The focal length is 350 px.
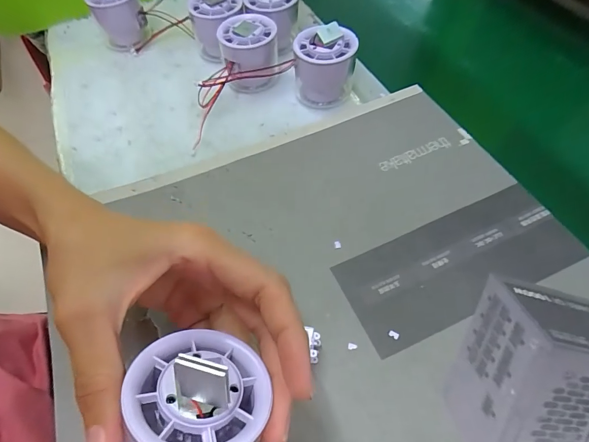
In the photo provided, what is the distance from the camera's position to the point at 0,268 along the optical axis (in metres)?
1.34

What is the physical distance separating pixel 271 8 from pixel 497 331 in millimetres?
352

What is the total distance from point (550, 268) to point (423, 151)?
0.13 metres

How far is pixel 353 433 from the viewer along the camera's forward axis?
0.20m

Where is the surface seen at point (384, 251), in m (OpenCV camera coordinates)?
(0.067, 0.023, 0.266)

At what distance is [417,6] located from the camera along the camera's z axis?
0.66m

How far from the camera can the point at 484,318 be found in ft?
0.77

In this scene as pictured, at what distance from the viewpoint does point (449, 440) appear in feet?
0.65

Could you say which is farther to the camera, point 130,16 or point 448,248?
point 130,16

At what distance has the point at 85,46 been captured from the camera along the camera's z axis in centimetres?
42.8

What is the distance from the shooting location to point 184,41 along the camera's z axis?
1.425 ft

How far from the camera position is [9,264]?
4.436 feet

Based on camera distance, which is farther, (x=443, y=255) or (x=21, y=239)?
(x=21, y=239)

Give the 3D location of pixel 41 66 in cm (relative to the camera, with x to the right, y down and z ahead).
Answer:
(-96.7, -59.1, 130.6)

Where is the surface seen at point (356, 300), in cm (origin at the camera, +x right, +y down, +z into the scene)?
(4.3, 5.5, 24.5)

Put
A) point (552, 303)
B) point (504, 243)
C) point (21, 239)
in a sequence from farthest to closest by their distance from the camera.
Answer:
point (21, 239) > point (504, 243) > point (552, 303)

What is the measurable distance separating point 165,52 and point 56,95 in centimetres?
13.2

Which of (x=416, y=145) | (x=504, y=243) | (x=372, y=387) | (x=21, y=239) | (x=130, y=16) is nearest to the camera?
(x=372, y=387)

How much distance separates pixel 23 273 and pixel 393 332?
1642 mm

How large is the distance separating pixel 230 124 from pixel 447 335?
0.26 metres

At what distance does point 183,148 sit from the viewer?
326 mm

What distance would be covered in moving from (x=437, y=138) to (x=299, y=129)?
0.12 m

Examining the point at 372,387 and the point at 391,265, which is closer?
the point at 372,387
